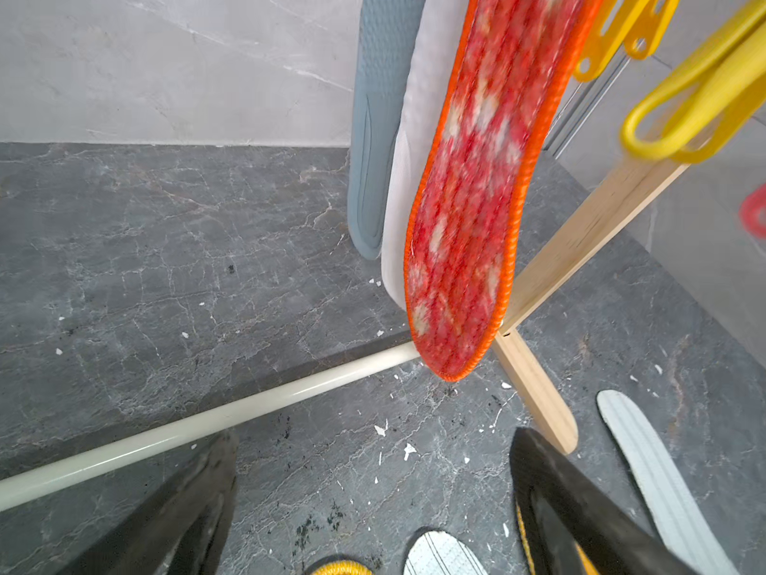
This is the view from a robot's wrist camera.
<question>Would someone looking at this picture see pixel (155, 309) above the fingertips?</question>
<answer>yes</answer>
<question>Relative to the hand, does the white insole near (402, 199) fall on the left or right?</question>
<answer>right</answer>
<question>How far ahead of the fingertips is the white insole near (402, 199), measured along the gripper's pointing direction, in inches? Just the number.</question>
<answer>5.5</answer>
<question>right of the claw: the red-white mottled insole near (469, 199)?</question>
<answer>yes</answer>
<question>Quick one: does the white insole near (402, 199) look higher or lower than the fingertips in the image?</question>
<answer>higher</answer>
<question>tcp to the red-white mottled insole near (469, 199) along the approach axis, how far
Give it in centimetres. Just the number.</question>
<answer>9.9</answer>
